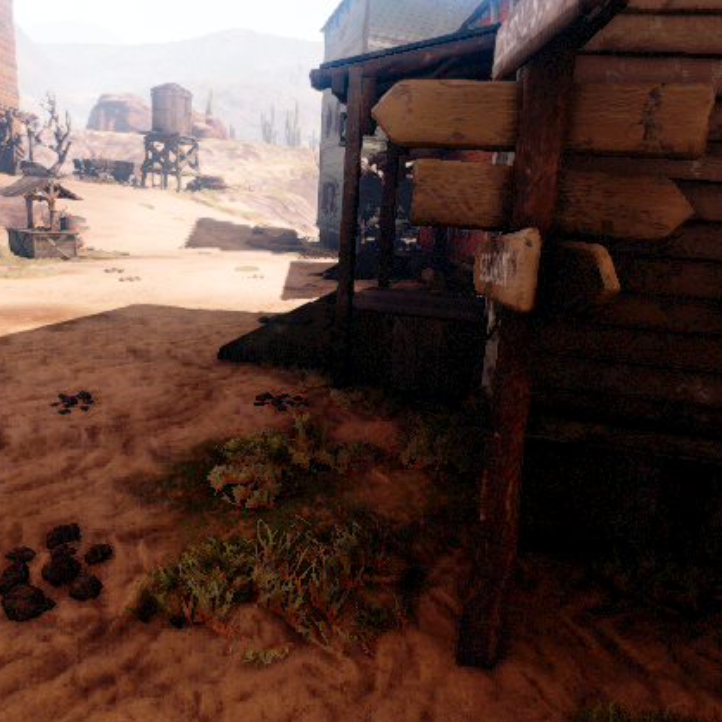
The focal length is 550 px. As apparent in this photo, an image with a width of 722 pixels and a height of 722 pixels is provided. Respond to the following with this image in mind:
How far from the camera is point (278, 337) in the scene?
7.54 meters

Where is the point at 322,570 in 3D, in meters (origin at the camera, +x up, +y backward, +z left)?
(-1.18, -3.24, 0.21)

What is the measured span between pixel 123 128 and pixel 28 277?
2335 inches

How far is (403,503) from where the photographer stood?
166 inches

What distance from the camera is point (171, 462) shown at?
4.80m

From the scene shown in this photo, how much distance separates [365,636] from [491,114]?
2.60 m

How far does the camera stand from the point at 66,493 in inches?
170

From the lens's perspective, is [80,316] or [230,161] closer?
[80,316]

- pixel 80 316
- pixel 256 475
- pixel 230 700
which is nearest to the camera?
pixel 230 700

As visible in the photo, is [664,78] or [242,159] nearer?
[664,78]

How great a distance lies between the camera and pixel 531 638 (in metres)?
2.94

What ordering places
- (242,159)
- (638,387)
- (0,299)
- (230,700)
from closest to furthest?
(230,700), (638,387), (0,299), (242,159)

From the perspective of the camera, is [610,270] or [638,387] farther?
[638,387]

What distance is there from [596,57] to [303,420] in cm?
358

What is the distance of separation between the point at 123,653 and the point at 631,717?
7.62 feet

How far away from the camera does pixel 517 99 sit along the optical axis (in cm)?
220

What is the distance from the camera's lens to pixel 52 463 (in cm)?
470

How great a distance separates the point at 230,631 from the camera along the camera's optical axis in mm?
2902

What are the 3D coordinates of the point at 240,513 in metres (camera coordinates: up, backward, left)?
(-1.07, -4.03, 0.84)

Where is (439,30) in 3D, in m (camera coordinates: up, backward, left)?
(13.97, -22.36, -3.35)

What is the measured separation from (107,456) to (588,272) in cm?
429

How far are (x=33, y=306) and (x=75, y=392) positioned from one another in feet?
16.8

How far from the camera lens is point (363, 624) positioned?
2899 mm
